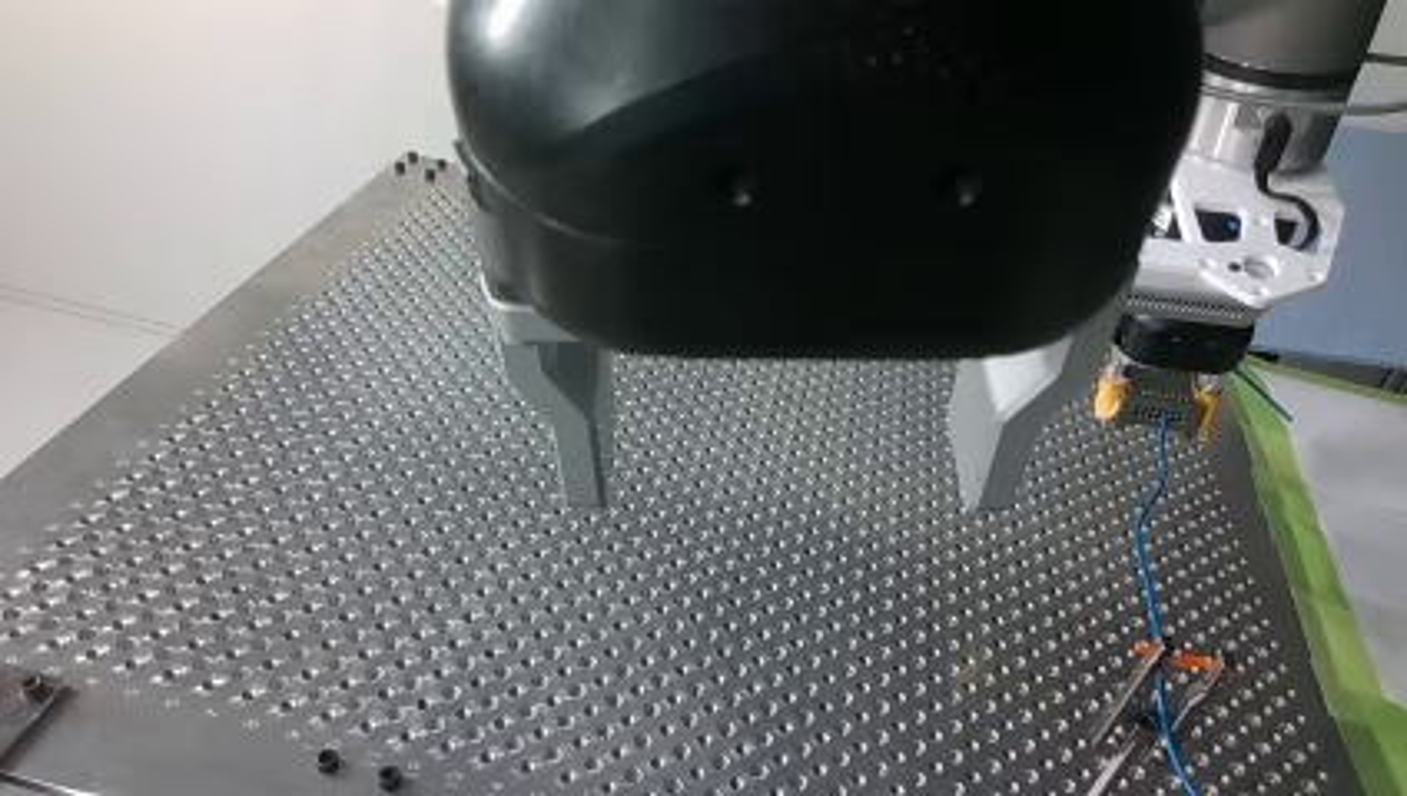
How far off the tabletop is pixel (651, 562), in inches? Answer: 0.0
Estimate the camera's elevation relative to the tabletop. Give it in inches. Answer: 16.8
